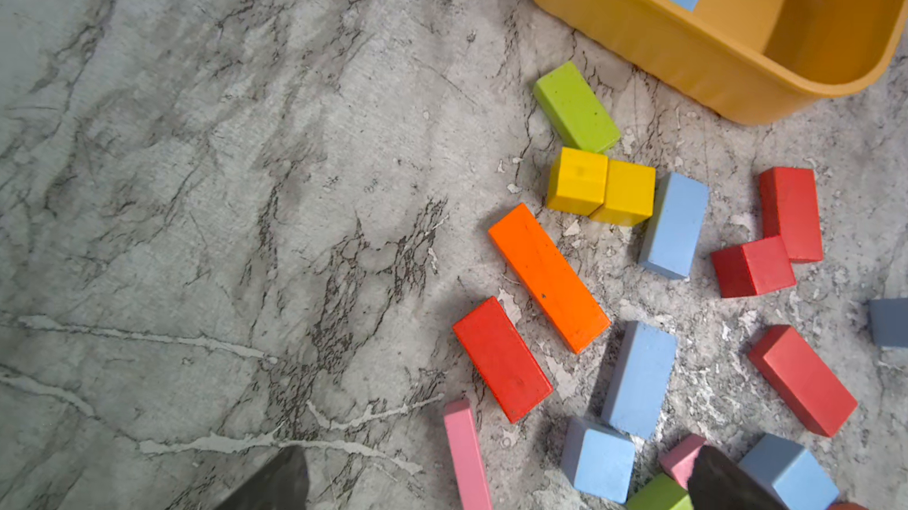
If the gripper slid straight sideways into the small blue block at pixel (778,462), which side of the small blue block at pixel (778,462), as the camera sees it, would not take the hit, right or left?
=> Right.
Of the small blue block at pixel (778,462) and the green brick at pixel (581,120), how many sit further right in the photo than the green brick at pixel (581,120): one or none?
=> One.
